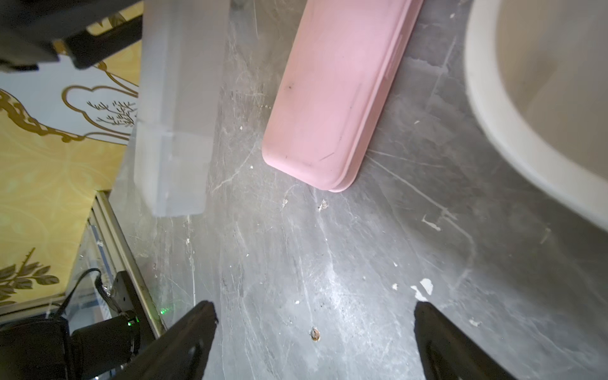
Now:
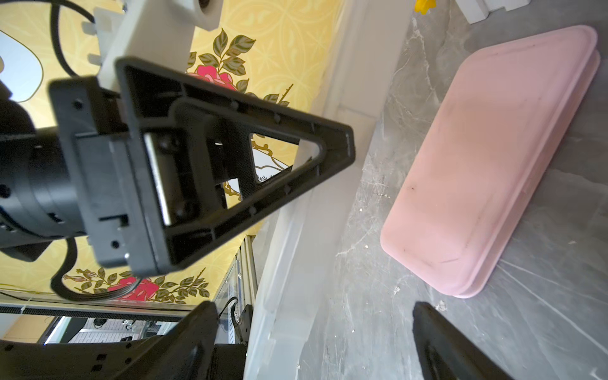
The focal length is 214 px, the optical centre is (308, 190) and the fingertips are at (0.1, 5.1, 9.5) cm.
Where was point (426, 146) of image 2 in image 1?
[300, 39]
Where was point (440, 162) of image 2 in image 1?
[315, 53]
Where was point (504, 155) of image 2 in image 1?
[371, 36]
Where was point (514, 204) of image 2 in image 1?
[379, 88]
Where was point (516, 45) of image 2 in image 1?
out of view
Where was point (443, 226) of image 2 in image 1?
[320, 123]
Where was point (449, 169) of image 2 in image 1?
[324, 60]
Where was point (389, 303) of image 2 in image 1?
[279, 216]
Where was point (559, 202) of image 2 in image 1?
[410, 88]
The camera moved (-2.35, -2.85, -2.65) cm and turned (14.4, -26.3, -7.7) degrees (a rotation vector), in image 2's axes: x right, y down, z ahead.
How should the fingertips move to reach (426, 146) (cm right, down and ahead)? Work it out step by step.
Match in image 1: (300, 39)
Lens distortion: small, but non-square pixels can throw off triangulation
Depth ≈ 21.2 cm
Right of the camera ≈ 11.6 cm
Down from the camera ≈ -4.1 cm
From the fingertips = (right, down, depth) − fingertips = (11.6, -4.1, 21.2) − (0.1, 5.1, 9.5) = (11.5, -9.2, 11.7) cm
Would the fingertips close on that exact spot? no
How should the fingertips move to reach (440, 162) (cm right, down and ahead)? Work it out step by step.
Match in image 1: (315, 53)
Lens distortion: small, but non-square pixels can throw off triangulation
Depth ≈ 19.5 cm
Right of the camera ≈ 12.0 cm
Down from the camera ≈ -2.4 cm
From the fingertips = (right, down, depth) − fingertips = (12.0, -2.4, 19.5) − (0.1, 5.1, 9.5) = (11.9, -7.5, 10.0) cm
Would the fingertips close on that exact spot? no
